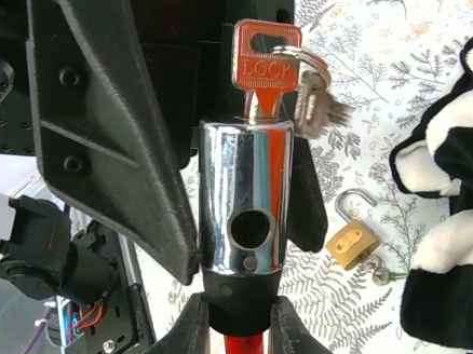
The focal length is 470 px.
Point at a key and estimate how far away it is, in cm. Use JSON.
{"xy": [265, 71], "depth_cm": 11.4}
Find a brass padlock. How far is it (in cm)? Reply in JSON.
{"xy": [353, 242], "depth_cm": 40.1}
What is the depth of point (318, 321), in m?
0.40
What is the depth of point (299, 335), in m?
0.11
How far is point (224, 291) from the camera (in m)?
0.13
